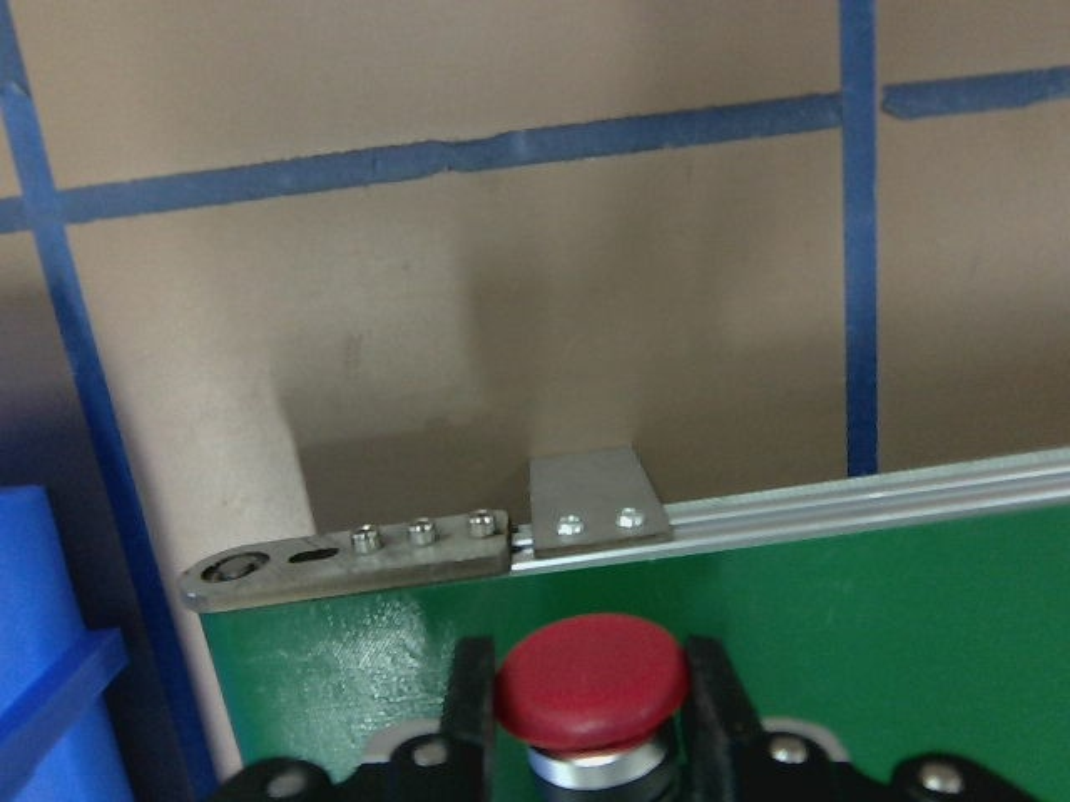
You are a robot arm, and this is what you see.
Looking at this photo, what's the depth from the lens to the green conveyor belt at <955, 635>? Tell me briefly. Estimated at 19cm.
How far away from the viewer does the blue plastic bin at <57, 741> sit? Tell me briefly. I'd say 22cm.
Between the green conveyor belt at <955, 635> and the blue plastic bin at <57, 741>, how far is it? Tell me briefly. Around 25cm, point to point.
